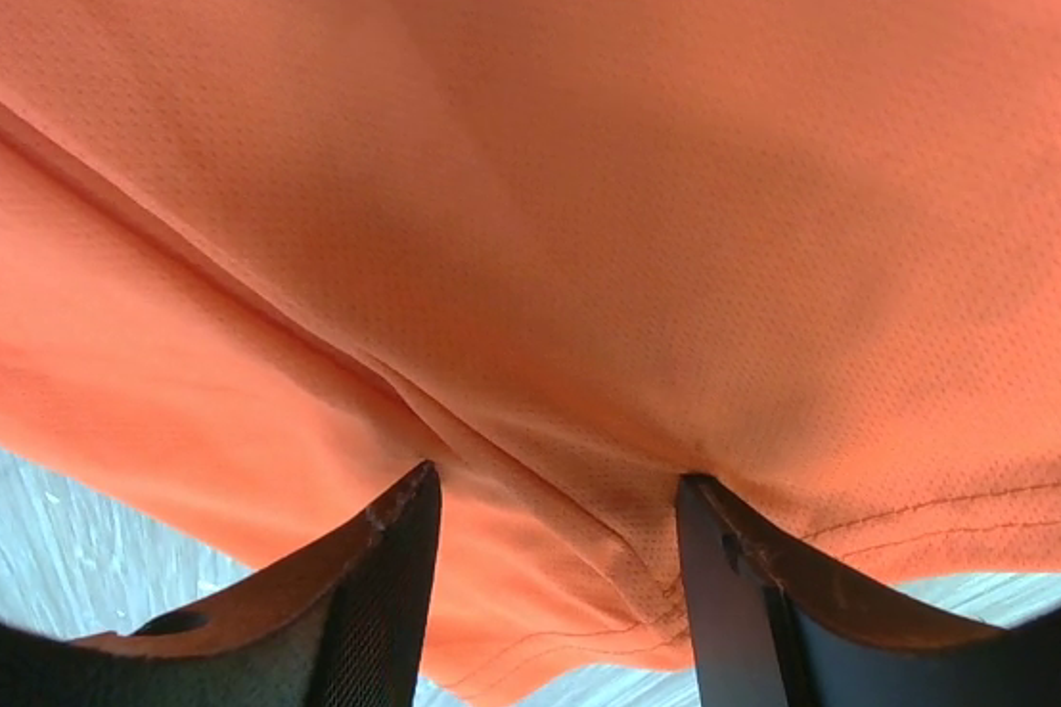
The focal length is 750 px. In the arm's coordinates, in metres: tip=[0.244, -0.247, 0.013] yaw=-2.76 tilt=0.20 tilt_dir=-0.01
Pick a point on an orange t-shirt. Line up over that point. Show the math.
Orange t-shirt: pixel (577, 217)
Going straight down, the gripper lands at: (565, 481)
Gap right in the image ≈ 0.001 m
Gap up in the image ≈ 0.059 m
Image right, in the arm's axes = (cos(yaw), sin(yaw)) = (cos(-2.76), sin(-2.76)) = (-0.928, -0.372)
Image up, in the arm's axes = (-sin(yaw), cos(yaw)) = (0.372, -0.928)
Move = gap right × image right + gap up × image up = 0.001 × (-0.928, -0.372) + 0.059 × (0.372, -0.928) = (0.021, -0.055) m
Goal = tip + move = (0.244, -0.247) + (0.021, -0.055) = (0.265, -0.302) m
Length of the move = √(0.021² + (-0.055)²) = 0.059 m
Lined up before the move (within 0.02 m)? 0.059 ≥ 0.02, so no
